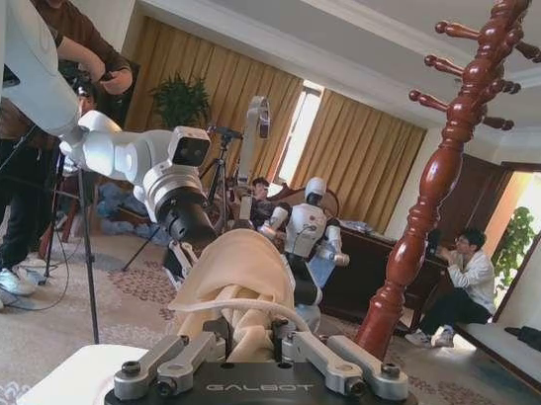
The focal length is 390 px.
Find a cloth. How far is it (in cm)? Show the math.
Location: (475, 277)
Edge pixels: (453, 283), (493, 281)
Span in the image = √((493 - 453)² + (283 - 281)²) = 40 px
True span ≈ 36.0 cm
Distance = focal length × true span / span in the image = 390 × 36.0 / 40 = 351.0 cm
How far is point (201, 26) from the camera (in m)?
4.17
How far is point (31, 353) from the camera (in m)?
1.60
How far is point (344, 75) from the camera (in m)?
4.38
